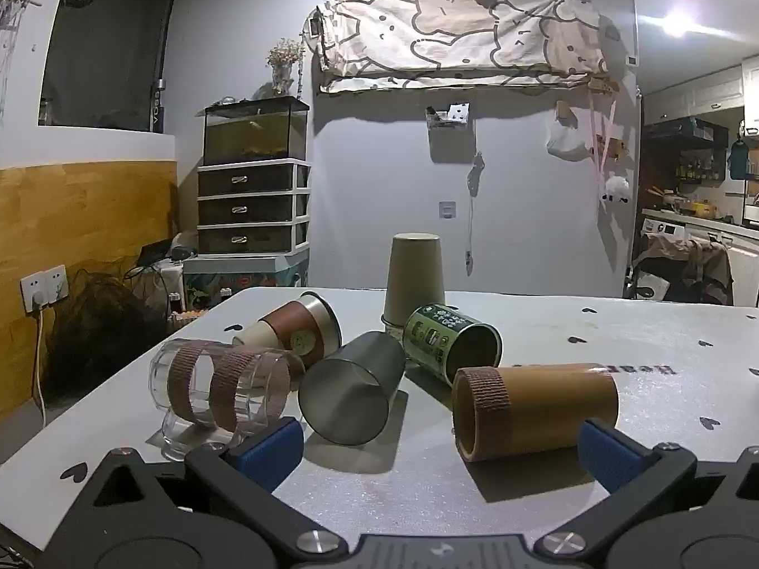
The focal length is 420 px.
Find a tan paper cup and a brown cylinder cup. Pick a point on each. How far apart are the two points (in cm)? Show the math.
Tan paper cup: pixel (414, 280), depth ~ 46.8 cm
Brown cylinder cup: pixel (534, 411), depth ~ 28.5 cm
Gap across the image ~ 14.6 cm
Depth gap = 46.8 - 28.5 = 18.3 cm
Distance = sqrt(gap across the image**2 + depth gap**2) = sqrt(14.6**2 + 18.3**2) = 23.4 cm
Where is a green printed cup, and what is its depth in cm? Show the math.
Pixel: (450, 344)
Edges: (435, 376), (465, 315)
Apparent size = sqrt((465 - 435)**2 + (376 - 315)**2) = 68 px
Real size ~ 6.7 cm
Distance from the camera = focal length * real size / apparent size = 420 * 6.7 / 68 = 41.4 cm
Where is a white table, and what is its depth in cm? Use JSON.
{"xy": [638, 341], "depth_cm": 56.8}
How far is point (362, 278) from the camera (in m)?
1.379
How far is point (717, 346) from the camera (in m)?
0.556
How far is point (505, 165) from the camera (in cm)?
126.4
